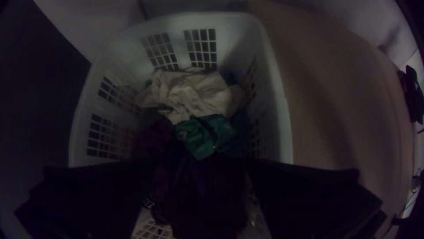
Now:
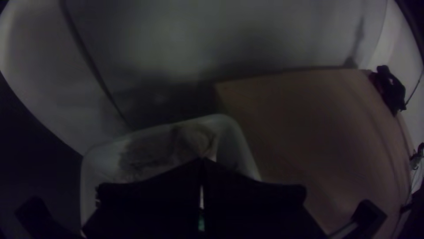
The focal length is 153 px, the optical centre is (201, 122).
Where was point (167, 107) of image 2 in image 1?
hidden
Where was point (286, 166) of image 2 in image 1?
[308, 73]
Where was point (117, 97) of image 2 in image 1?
[148, 4]
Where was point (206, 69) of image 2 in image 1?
out of view
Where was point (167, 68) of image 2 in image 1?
out of view
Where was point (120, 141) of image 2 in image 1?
[144, 23]
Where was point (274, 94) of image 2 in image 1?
[304, 21]
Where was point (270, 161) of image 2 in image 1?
[292, 61]
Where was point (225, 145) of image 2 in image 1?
[248, 39]
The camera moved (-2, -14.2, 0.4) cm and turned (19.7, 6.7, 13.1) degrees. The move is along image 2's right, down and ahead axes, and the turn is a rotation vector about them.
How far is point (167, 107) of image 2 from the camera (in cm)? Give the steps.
In image 1: hidden, so can't triangulate
Estimated depth ≈ 66.9 cm
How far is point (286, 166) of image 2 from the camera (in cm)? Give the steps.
In image 1: (308, 73)
Lens distortion: too large to triangulate
Estimated depth ≈ 27.9 cm
